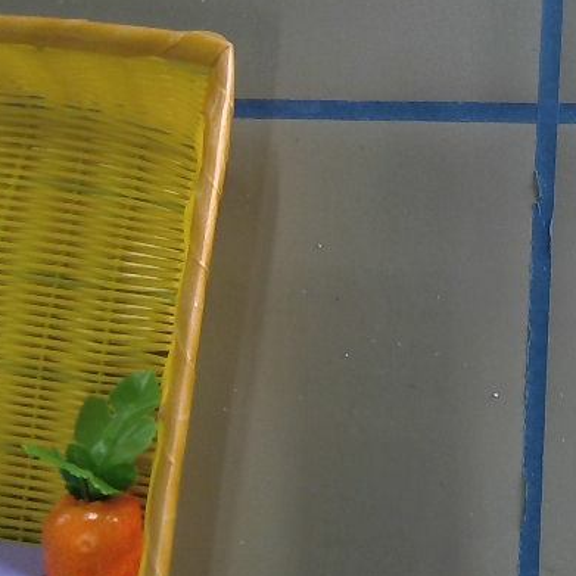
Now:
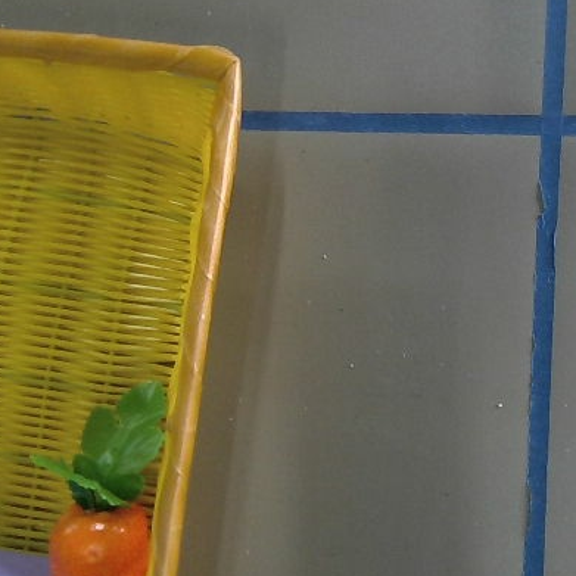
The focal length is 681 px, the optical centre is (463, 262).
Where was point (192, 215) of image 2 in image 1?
[186, 204]
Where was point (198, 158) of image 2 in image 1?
[191, 146]
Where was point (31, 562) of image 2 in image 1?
[24, 552]
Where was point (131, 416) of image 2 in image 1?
[125, 405]
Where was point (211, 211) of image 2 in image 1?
[204, 198]
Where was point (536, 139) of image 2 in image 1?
[532, 127]
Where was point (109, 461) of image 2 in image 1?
[103, 451]
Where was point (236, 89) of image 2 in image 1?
[229, 75]
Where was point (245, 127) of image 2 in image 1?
[239, 115]
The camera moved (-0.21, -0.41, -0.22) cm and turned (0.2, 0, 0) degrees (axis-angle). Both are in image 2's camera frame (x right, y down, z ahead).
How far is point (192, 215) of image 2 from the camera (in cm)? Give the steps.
In image 1: (186, 204)
Lens distortion: small
Corrected for the turn = (186, 204) rotated by (-0.2, 0, 0) degrees = (186, 206)
Disparity in y = 206 - 215 = -9 px, too small to triangulate
Depth: about 34.8 cm
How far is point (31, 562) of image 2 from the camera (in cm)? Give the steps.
In image 1: (24, 552)
Lens distortion: small
Corrected for the turn = (24, 552) rotated by (-0.2, 0, 0) degrees = (23, 555)
Disparity in x = 23 - 31 = -8 px, too small to triangulate
Depth: about 33.9 cm
